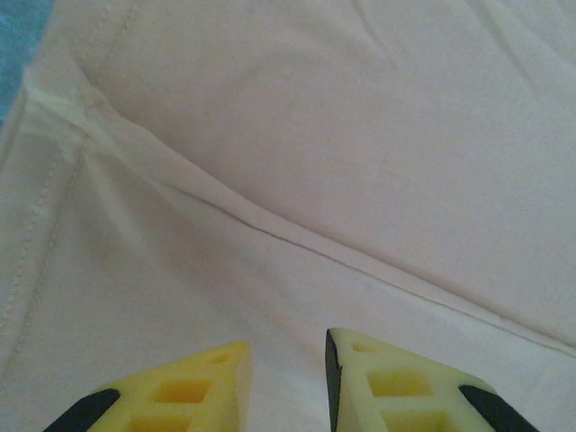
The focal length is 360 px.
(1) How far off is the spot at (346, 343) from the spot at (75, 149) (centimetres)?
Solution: 9.9 centimetres.
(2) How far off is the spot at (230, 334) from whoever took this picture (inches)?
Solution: 5.4 inches.
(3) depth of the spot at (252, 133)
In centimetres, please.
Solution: 12.7 centimetres.
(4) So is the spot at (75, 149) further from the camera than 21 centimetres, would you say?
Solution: No.
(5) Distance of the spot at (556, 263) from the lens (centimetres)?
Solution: 18.6 centimetres.
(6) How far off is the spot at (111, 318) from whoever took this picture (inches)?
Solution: 4.8 inches.
